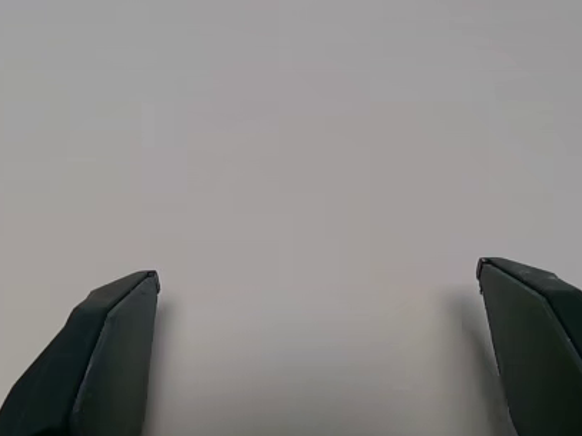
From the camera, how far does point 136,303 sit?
111 mm

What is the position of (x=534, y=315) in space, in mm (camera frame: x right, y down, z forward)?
(43, 17, 100)

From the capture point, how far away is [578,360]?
0.275 feet

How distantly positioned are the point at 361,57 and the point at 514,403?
154mm

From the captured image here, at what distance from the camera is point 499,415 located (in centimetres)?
12.3

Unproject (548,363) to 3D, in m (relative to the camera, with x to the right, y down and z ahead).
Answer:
(0.043, 0.024, 0.093)

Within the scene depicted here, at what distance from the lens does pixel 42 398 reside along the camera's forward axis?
7.8 cm

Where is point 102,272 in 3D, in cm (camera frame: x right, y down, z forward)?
(-5.3, 1.5, 15.5)

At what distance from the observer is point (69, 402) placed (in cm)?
7.7

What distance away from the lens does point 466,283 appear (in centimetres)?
15.1

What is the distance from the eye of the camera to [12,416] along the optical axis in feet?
0.246

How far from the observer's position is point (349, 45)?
231 mm

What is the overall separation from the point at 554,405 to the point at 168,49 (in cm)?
19.7

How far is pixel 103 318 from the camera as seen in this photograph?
0.096 m

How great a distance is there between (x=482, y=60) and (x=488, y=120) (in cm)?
3.6

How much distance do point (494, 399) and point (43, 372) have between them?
9.6 centimetres
